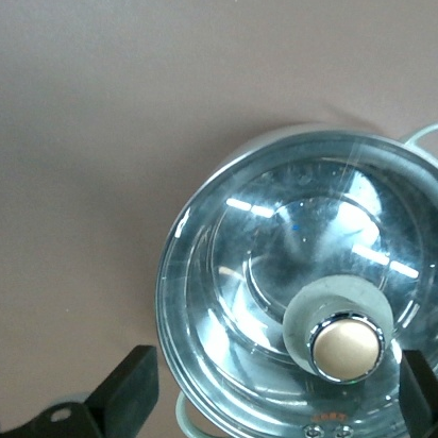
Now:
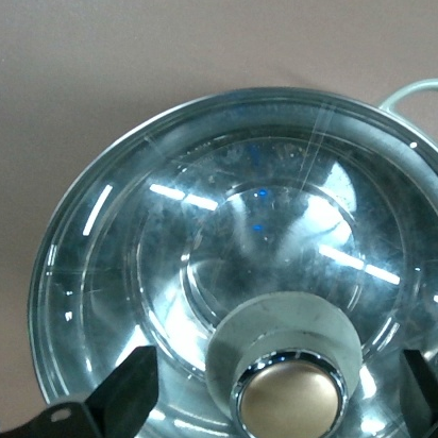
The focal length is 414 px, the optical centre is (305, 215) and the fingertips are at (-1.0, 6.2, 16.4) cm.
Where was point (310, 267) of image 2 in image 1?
[347, 260]
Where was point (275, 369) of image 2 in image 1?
[335, 326]
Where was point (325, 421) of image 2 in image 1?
[371, 360]
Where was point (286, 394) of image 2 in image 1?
[344, 342]
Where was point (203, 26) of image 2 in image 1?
[262, 68]
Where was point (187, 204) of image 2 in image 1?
[250, 214]
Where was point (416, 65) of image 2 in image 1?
[432, 99]
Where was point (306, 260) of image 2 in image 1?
[344, 255]
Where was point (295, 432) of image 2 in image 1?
[350, 367]
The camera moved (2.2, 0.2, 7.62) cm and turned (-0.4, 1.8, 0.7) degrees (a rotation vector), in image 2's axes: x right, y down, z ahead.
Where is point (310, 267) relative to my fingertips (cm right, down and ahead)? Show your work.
Same point in image 1: (347, 260)
Lens distortion: small
Corrected for the turn = (347, 260) rotated by (0.4, -1.8, -0.7) degrees = (334, 257)
Parallax in x = 334 − 310 = 24 px
Pixels from centre = 334 − 305 = 29 px
Depth = (focal length × move right − pixels from centre × move ahead) ÷ parallax = (414 × 2.2 − 29 × 7.62) ÷ 24 = (910.8 − 220.98) ÷ 24 = 689.82 ÷ 24 = 28.7 cm
Right of the camera = (x − centre x) × depth ÷ focal length = (310 − 305) × 28.7 ÷ 414 = 0.3 cm
Down from the camera = (y − centre y) × depth ÷ focal length = (267 − 215) × 28.7 ÷ 414 = 3.6 cm
Offset = (right, down, depth) − fingertips = (0.3, 3.6, 28.7) − (-1.0, 6.2, 16.4) = (1.3, -2.6, 12.3) cm
Between the fingers? no
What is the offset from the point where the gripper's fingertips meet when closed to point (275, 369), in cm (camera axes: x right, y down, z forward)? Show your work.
Same point in image 1: (335, 326)
Lens distortion: small
Corrected for the turn = (335, 326) rotated by (0.4, -1.8, -0.7) degrees = (323, 322)
Parallax in x = 323 − 275 = 48 px
Pixels from centre = 323 − 305 = 18 px
Depth = (focal length × move right − pixels from centre × move ahead) ÷ parallax = (414 × 2.2 − 18 × 7.62) ÷ 48 = (910.8 − 137.16) ÷ 48 = 773.64 ÷ 48 = 16.1 cm
Right of the camera = (x − centre x) × depth ÷ focal length = (275 − 305) × 16.1 ÷ 414 = -1.2 cm
Down from the camera = (y − centre y) × depth ÷ focal length = (369 − 215) × 16.1 ÷ 414 = 6.0 cm
Offset = (right, down, depth) − fingertips = (-1.2, 6.0, 16.1) − (-1.0, 6.2, 16.4) = (-0.2, -0.2, -0.3) cm
Between the fingers? yes
